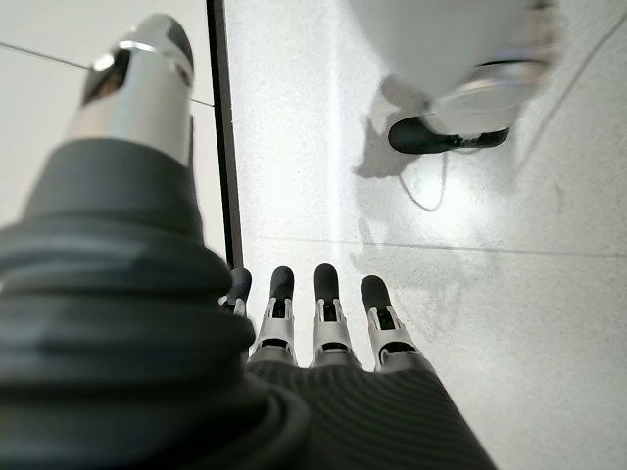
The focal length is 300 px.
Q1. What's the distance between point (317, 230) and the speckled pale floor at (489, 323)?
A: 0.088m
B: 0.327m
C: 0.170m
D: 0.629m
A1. B: 0.327m

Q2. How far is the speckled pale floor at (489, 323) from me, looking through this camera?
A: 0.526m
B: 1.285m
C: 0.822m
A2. A: 0.526m

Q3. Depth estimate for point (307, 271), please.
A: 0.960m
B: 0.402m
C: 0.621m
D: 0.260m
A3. C: 0.621m

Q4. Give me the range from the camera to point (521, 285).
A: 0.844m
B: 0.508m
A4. B: 0.508m

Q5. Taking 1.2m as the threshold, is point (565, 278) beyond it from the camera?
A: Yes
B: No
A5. B: No

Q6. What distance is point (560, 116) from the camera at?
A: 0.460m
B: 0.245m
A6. A: 0.460m

